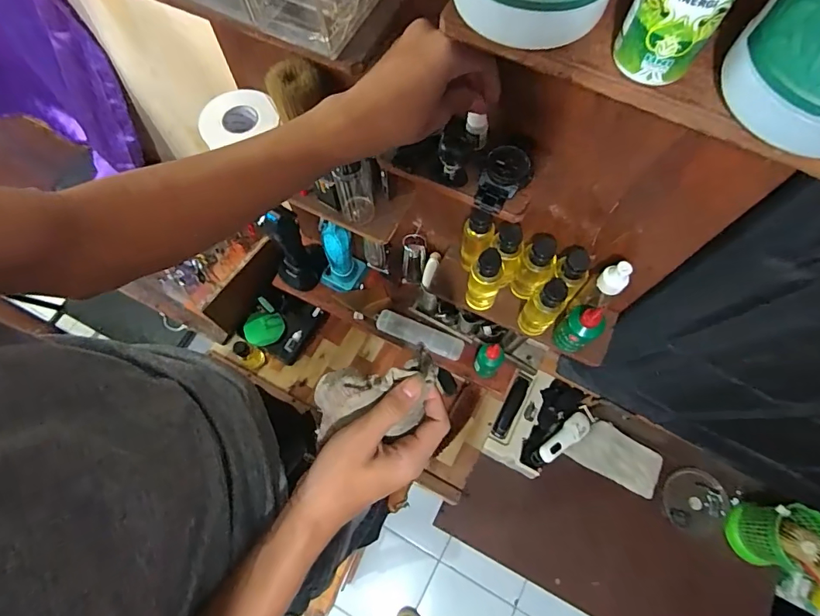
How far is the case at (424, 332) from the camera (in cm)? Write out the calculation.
Edge pixels: (376, 318), (462, 352)
Real span ≈ 16.4 cm
Apparent span = √((462 − 376)² + (352 − 318)²) = 92 px
Focal length ≈ 450 px
Distance from the camera = focal length × real span / apparent span = 450 × 16.4 / 92 = 80.2 cm
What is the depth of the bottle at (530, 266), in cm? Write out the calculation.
Edge pixels: (549, 233), (523, 300)
Real span ≈ 8.7 cm
Apparent span = √((549 − 523)² + (300 − 233)²) = 72 px
Distance from the camera = focal length × real span / apparent span = 450 × 8.7 / 72 = 54.4 cm
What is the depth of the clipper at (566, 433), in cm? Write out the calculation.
Edge pixels: (534, 465), (591, 413)
Real span ≈ 16.9 cm
Apparent span = √((591 − 534)² + (465 − 413)²) = 77 px
Distance from the camera = focal length × real span / apparent span = 450 × 16.9 / 77 = 98.8 cm
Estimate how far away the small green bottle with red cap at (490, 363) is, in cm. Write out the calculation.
Edge pixels: (489, 344), (488, 378)
Real span ≈ 5.7 cm
Apparent span = √((489 − 488)² + (378 − 344)²) = 34 px
Distance from the camera = focal length × real span / apparent span = 450 × 5.7 / 34 = 75.4 cm
